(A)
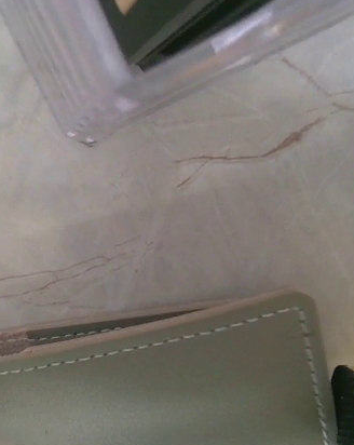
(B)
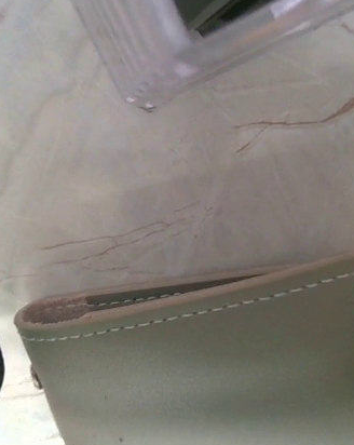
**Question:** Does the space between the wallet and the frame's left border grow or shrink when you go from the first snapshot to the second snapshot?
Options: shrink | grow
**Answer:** grow

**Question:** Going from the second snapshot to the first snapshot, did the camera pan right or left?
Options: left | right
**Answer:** right

